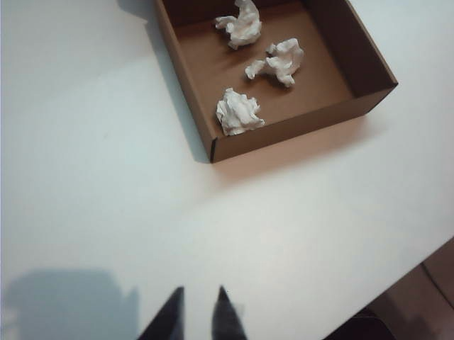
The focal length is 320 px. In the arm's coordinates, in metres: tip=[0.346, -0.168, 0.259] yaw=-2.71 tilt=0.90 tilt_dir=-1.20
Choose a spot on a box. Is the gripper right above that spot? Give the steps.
Box: pixel (344, 77)
Where the gripper would land: (203, 302)
Error right in the image ≈ 0.159 m
Error up in the image ≈ 0.261 m
Image right, in the arm's axes = (cos(yaw), sin(yaw)) = (cos(-2.71), sin(-2.71)) = (-0.908, -0.418)
Image up, in the arm's axes = (-sin(yaw), cos(yaw)) = (0.418, -0.908)
Move = error right · image right + error up · image up = 0.159 · (-0.908, -0.418) + 0.261 · (0.418, -0.908) = (-0.035, -0.303) m
Goal = tip + move = (0.346, -0.168) + (-0.035, -0.303) = (0.311, -0.471) m
Distance to move = √((-0.035)² + (-0.303)²) = 0.305 m
Lined up (within 0.02 m)? 0.305 ≥ 0.02, so no
